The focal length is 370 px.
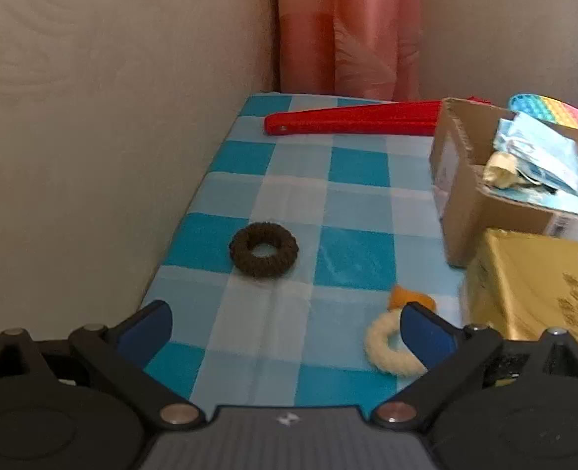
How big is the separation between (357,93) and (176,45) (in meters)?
0.338

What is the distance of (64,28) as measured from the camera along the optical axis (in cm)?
12.3

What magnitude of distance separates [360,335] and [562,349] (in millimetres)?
147

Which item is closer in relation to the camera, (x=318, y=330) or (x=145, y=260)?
(x=318, y=330)

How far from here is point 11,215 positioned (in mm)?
116

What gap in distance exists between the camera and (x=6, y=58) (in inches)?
3.75

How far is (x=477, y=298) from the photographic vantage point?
0.191 metres

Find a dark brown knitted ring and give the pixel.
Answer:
(263, 250)

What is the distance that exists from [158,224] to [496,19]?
1.133m

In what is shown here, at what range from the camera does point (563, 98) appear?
3.122ft

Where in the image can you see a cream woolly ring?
(384,346)

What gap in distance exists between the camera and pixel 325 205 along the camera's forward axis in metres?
0.299

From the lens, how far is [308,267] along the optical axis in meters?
0.253

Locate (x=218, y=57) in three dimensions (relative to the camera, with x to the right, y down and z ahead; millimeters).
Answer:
(-68, -171, 325)

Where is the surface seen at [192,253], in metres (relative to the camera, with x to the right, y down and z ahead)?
(-0.070, 0.014, 0.264)

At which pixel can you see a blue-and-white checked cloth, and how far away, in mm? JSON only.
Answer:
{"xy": [342, 202], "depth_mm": 301}

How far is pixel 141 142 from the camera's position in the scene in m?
0.215

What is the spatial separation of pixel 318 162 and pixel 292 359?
19.9 centimetres

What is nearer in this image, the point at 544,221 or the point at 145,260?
the point at 544,221

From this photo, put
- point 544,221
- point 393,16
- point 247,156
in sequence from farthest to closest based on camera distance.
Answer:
point 393,16 → point 247,156 → point 544,221
